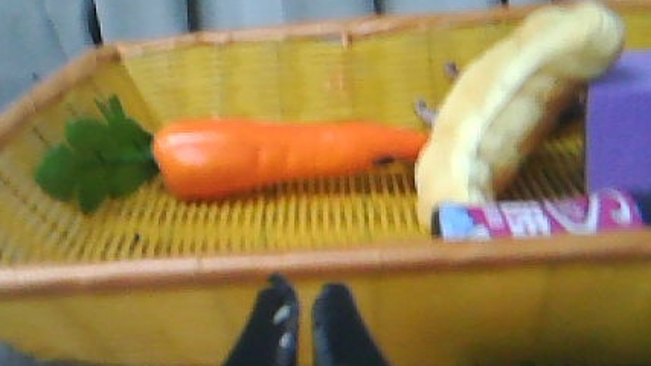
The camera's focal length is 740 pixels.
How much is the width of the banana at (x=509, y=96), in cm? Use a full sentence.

The width across the banana at (x=509, y=96) works out to 5.0 cm.

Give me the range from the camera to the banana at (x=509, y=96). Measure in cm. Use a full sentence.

The banana at (x=509, y=96) lies at roughly 32.2 cm from the camera.

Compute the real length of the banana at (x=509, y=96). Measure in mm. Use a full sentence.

The object referred to as the banana at (x=509, y=96) is roughly 110 mm long.

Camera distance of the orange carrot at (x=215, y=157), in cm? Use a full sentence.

The estimated depth of the orange carrot at (x=215, y=157) from the camera is 35.7 cm.

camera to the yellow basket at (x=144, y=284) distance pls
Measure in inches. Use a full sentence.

The yellow basket at (x=144, y=284) has a depth from the camera of 7.8 in.

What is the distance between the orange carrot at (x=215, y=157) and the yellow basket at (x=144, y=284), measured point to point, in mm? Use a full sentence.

The vector from the orange carrot at (x=215, y=157) to the yellow basket at (x=144, y=284) has a length of 162 mm.

